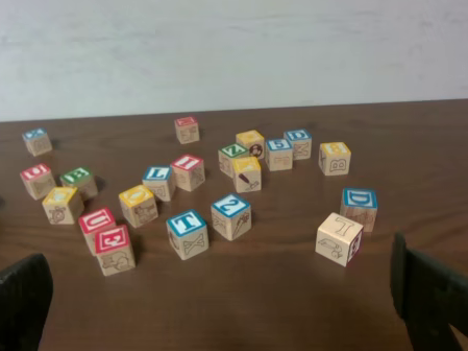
Query: How far apart are the pale yellow-faced wooden cube at (63, 203) and the blue-numbered wooden cube at (360, 199) in real space, point to point?
[A] 30.9 centimetres
[B] 7.2 centimetres
[C] 3.5 centimetres
[D] 15.0 centimetres
Result: A
Query: Does a 3 centimetres opening suffice to grasp the pale yellow-faced wooden cube at (63, 203) across its width?
[A] Yes
[B] No
Result: B
Query: distance camera the blue-numbered wooden cube at (360, 199)
[A] 13.9 centimetres
[B] 51.4 centimetres
[C] 33.2 centimetres
[D] 21.5 centimetres
Result: C
